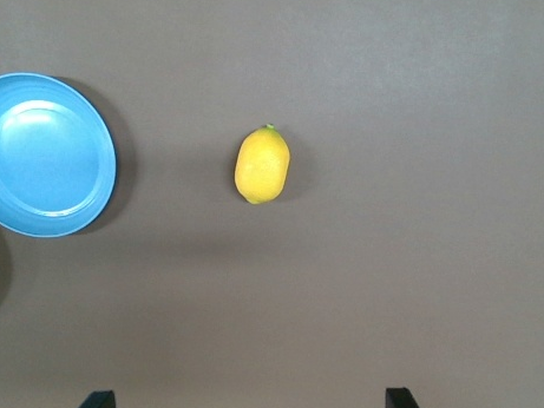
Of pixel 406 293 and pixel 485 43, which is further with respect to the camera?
pixel 406 293

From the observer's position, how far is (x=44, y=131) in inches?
22.67

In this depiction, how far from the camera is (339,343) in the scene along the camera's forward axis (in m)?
0.618

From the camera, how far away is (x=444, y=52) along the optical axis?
53.8 centimetres

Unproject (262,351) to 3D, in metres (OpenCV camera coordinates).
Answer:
(-0.013, 0.207, 0.627)

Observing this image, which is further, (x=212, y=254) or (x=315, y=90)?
(x=212, y=254)

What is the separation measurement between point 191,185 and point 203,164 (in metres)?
0.032

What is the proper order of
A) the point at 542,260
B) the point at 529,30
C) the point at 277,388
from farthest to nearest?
the point at 277,388
the point at 542,260
the point at 529,30

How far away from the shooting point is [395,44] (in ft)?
1.771

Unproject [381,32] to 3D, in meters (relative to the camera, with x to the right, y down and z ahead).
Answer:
(0.128, -0.199, 0.538)

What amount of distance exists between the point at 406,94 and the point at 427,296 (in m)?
0.263

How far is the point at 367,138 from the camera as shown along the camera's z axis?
1.848 feet

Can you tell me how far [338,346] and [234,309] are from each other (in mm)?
152

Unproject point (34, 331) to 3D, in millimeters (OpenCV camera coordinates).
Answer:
(-336, 182, 642)

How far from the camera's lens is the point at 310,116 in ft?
1.845

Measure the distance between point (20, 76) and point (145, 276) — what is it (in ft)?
0.943

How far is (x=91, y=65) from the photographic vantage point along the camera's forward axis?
56.5cm

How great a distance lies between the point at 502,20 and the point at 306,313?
16.88 inches

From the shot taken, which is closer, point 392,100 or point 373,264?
point 392,100

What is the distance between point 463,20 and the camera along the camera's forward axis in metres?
0.530

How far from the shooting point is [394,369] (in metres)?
0.621

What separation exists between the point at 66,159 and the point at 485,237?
21.30 inches

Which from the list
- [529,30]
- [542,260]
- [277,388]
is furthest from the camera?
[277,388]
